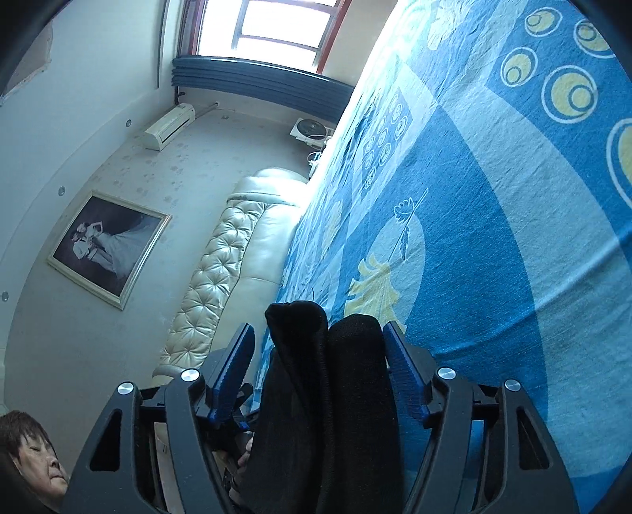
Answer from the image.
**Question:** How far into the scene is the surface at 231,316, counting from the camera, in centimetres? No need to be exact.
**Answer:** It's about 121 cm away.

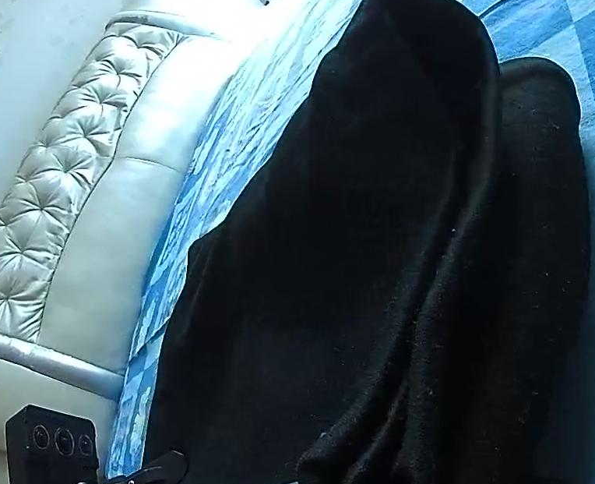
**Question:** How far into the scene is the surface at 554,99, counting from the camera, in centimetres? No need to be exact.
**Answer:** It's about 11 cm away.

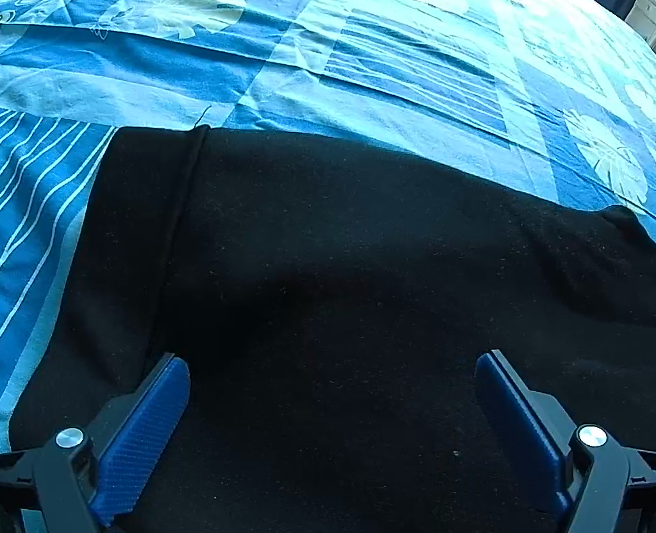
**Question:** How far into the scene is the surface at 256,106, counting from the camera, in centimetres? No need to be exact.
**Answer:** It's about 22 cm away.

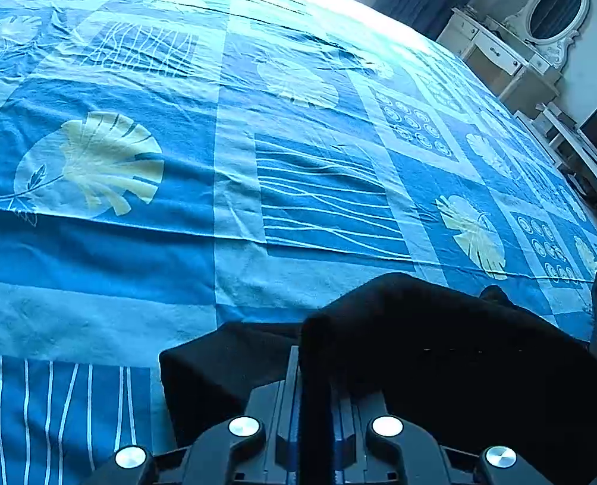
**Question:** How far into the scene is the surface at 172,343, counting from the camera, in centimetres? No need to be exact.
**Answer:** It's about 20 cm away.

